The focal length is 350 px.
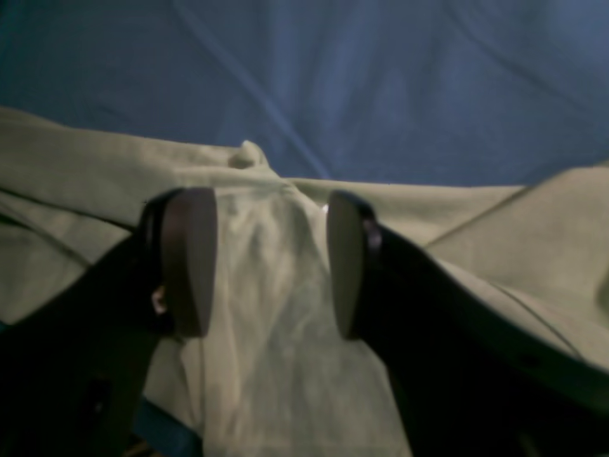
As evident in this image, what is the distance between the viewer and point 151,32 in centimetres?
30.4

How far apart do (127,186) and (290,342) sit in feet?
0.564

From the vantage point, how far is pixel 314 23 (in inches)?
10.34

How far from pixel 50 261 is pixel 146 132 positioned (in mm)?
129

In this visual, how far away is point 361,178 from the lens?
22.2cm

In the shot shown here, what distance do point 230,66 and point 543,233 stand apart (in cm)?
23.7

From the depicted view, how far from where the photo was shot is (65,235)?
259 millimetres

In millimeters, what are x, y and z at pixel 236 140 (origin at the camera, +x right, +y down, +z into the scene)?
(-51, -64, 251)

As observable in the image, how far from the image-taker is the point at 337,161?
0.229 metres

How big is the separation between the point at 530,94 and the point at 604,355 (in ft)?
0.460

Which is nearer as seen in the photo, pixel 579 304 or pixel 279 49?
pixel 579 304

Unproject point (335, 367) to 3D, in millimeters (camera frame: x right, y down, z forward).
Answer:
(16, 76, 193)

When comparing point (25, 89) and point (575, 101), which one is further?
point (25, 89)

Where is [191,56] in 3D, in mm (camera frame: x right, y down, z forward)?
(-96, -145, 284)

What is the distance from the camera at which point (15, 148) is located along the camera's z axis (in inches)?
11.86

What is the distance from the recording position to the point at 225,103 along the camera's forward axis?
0.262m

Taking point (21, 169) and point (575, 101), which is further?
point (21, 169)

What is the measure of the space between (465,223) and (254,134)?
148 millimetres

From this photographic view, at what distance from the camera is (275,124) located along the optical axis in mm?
247

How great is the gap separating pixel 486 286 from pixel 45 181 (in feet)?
1.107

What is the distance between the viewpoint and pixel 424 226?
8.02 inches
